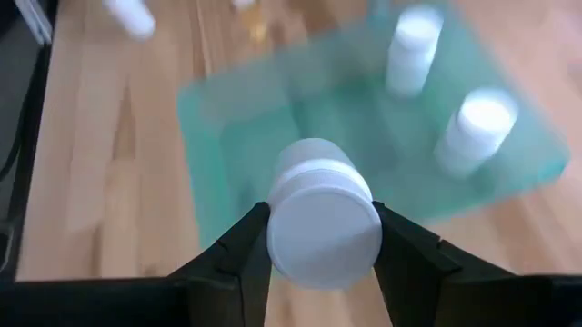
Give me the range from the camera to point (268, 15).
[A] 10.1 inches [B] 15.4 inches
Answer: B
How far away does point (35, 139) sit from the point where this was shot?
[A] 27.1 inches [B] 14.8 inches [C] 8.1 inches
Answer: B
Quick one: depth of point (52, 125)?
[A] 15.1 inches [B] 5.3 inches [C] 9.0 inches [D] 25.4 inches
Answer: A
